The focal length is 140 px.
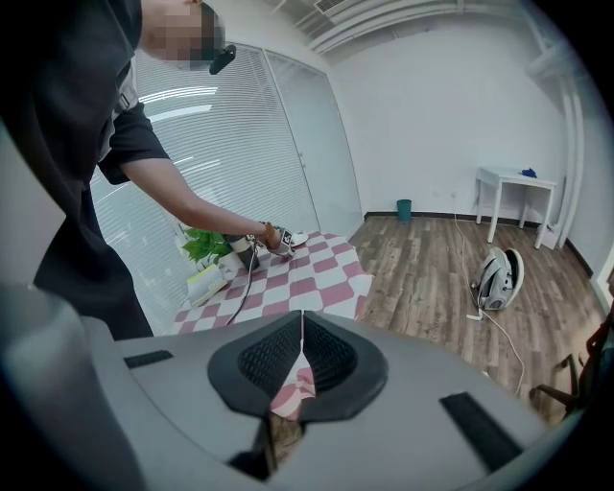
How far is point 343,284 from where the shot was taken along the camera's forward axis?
39.8cm

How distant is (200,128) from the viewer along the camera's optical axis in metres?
0.620

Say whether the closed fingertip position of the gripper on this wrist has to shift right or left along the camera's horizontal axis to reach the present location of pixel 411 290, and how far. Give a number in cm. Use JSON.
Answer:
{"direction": "right", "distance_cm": 87.5}

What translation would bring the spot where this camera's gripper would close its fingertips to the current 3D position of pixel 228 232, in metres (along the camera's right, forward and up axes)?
(-0.216, 0.280, 0.083)

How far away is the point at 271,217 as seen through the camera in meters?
1.077

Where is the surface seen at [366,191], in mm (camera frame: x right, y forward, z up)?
(934, 2130, 815)

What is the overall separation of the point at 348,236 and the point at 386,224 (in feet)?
2.142

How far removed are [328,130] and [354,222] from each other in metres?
1.268

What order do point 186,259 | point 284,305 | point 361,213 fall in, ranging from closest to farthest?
point 284,305
point 186,259
point 361,213

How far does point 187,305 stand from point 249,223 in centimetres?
49.5

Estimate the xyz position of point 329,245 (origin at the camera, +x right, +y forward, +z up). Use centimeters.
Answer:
(9.7, 61.3, -0.9)

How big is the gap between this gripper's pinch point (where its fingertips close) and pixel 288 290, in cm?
35.8

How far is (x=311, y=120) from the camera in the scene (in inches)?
48.73

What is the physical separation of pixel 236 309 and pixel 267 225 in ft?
0.978

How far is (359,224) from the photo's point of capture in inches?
87.48

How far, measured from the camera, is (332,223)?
1669mm

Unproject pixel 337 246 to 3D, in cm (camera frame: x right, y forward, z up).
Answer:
(12.4, 58.2, -1.6)

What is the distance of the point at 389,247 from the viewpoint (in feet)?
5.211

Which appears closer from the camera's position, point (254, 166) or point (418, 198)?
point (254, 166)

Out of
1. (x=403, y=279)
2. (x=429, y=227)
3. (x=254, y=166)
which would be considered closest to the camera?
(x=254, y=166)

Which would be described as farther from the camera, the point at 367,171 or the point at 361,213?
the point at 361,213

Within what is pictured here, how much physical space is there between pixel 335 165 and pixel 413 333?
1779 millimetres

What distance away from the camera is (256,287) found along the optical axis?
0.506m

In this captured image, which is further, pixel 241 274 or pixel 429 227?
pixel 429 227

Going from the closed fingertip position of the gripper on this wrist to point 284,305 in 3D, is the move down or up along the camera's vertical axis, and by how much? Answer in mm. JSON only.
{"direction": "down", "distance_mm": 126}

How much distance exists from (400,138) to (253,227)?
217.9cm

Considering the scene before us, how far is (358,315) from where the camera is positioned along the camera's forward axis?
1.051 feet
